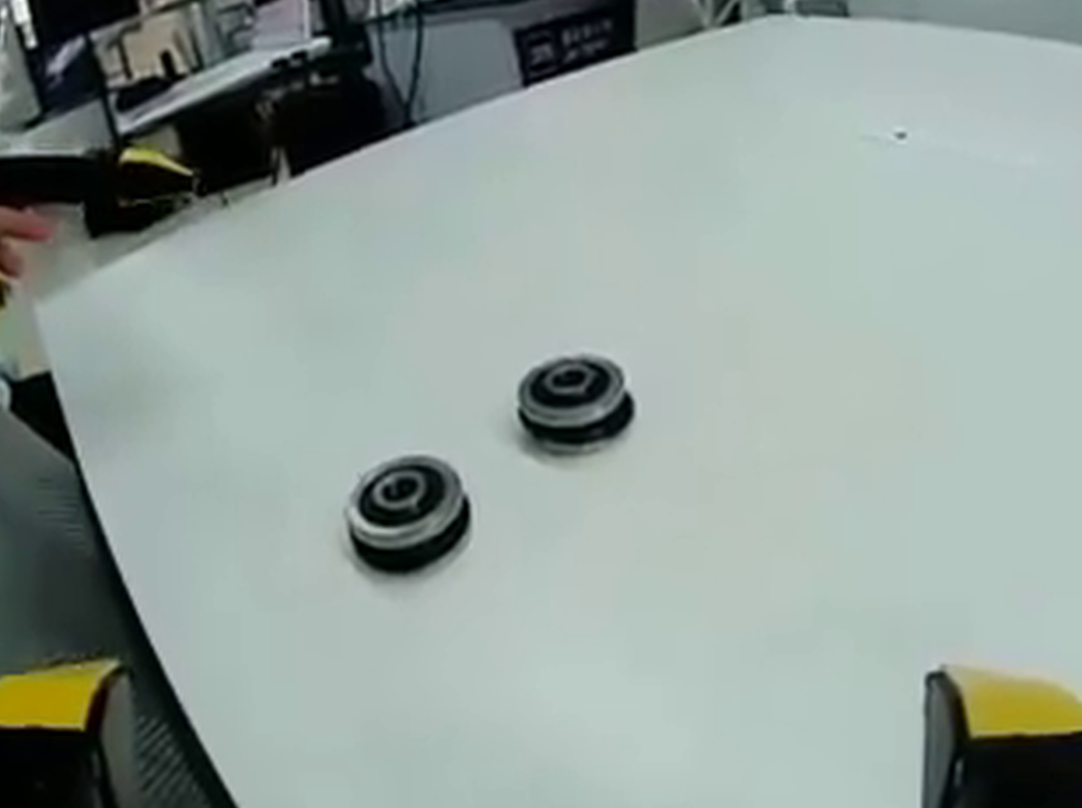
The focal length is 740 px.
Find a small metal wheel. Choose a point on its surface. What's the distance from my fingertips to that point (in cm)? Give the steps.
Where the fingertips would meet: at (530, 671), depth ≈ 12.5 cm
Small metal wheel: at (407, 505), depth ≈ 24.0 cm
Forward = object depth − fingertip depth = 24.0 − 12.5 = 11.5 cm
Right of the fingertips ≈ -3.7 cm
Down from the fingertips ≈ -0.4 cm
Distance = √(forward² + right² + down²) = √(11.5² + (-3.7)² + (-0.4)²) = 12.1 cm
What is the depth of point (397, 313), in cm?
41.0
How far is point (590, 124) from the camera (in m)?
0.673
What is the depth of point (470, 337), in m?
0.369
